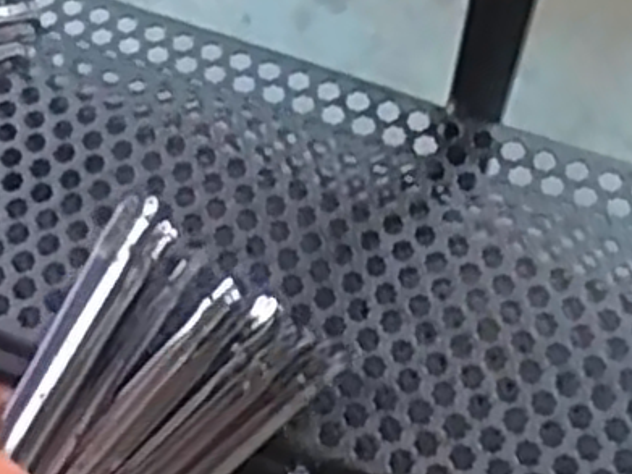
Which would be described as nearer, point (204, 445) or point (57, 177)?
point (204, 445)

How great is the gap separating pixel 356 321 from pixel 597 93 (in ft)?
0.666

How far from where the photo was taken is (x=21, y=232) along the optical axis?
1.294 feet

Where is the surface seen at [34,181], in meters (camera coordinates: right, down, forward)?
(-0.100, -0.020, 0.403)

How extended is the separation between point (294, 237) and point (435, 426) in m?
0.081

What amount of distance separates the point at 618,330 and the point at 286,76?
0.149m

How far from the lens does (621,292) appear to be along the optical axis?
0.388m

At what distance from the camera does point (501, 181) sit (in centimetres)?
40.9

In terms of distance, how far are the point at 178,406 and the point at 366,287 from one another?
76 mm

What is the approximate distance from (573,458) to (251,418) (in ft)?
0.333

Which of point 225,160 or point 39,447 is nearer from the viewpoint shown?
point 39,447

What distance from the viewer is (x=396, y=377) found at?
0.373 metres

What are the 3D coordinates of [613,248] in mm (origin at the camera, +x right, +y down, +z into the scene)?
(101, 4, 395)

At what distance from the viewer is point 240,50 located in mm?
434

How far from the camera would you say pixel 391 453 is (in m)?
0.362

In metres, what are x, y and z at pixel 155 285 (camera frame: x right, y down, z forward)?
(-0.054, 0.016, 0.380)

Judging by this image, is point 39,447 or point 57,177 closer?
point 39,447

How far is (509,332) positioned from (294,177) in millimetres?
92

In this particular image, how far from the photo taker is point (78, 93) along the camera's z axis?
421 millimetres

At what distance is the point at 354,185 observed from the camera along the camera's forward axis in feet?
1.328

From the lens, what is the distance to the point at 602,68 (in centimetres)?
52.7
